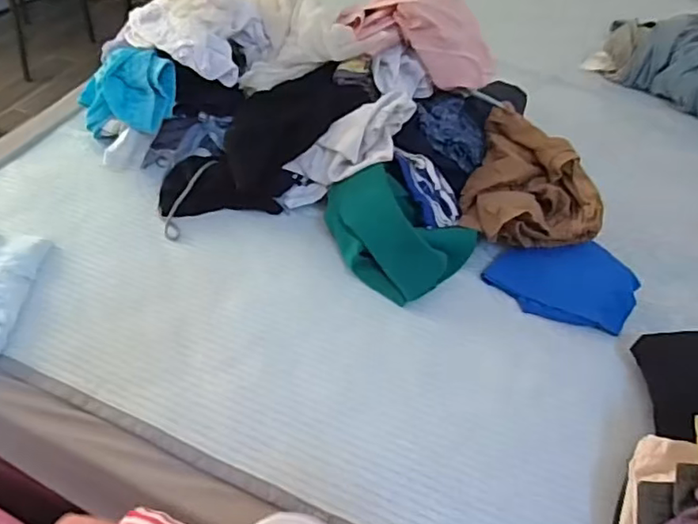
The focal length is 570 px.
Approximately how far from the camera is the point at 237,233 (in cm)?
80.1

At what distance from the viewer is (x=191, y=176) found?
80.3 cm

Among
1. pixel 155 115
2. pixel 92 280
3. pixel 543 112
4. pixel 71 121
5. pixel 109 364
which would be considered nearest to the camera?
pixel 109 364

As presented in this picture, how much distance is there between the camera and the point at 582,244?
782 millimetres

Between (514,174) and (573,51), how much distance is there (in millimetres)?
638

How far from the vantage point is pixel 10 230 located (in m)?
0.734

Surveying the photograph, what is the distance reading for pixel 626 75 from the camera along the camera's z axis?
1.197 metres

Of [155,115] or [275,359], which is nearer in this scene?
[275,359]

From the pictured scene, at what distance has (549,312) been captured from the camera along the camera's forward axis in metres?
0.738

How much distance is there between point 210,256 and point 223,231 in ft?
0.172

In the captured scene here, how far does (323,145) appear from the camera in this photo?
81.4 centimetres

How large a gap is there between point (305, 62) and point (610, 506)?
2.172 feet

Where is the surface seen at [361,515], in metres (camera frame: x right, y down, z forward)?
(0.010, 0.244, 0.546)

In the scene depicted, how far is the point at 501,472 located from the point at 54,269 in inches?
22.75

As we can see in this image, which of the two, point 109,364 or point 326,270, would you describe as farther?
point 326,270

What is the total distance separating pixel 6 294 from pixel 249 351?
303 millimetres

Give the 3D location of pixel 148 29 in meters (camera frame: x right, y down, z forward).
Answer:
(-0.297, -0.341, 0.835)

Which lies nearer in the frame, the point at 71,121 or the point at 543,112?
the point at 71,121

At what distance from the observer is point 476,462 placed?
1.958 feet

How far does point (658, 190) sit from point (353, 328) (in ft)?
1.865

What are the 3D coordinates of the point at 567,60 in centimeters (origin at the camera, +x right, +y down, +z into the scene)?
(45.6, -42.4, 128.1)

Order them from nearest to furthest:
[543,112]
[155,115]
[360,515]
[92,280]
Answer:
[360,515], [92,280], [155,115], [543,112]

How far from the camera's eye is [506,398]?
0.637 metres
